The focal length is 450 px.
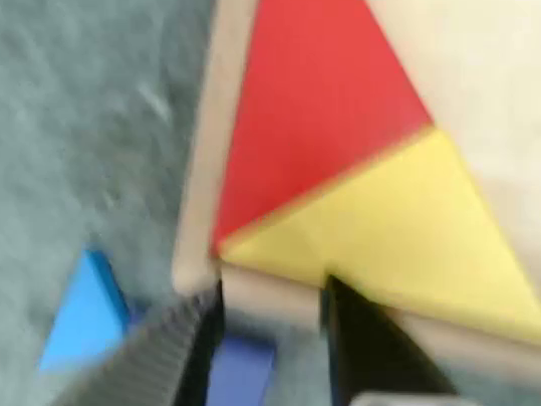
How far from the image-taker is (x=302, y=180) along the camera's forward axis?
0.403ft

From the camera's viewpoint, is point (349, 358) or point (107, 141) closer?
point (349, 358)

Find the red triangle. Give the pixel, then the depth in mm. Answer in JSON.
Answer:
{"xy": [304, 110], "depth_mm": 118}

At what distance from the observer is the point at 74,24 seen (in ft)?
0.391

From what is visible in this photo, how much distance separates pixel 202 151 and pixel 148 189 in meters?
0.020

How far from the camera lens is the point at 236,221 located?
129mm

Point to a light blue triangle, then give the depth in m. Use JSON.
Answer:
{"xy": [84, 312], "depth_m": 0.136}

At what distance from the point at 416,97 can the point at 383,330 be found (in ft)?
0.189

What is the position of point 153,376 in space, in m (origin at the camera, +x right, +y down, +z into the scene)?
(-0.022, 0.033, 0.085)

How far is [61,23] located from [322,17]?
0.221 feet

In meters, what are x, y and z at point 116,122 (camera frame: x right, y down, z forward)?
(-0.042, -0.022, 0.125)

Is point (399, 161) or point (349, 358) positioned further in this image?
point (399, 161)

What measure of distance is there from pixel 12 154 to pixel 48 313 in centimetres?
5.1

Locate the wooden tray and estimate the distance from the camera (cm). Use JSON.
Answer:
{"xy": [205, 170], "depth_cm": 12.5}

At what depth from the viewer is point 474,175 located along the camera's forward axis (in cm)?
12.2

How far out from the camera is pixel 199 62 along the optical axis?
11.8 cm

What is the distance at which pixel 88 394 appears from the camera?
0.264ft

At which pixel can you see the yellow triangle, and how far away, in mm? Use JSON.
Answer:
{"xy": [404, 241], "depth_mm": 125}

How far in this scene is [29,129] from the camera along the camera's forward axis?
0.421ft

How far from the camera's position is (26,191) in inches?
5.27
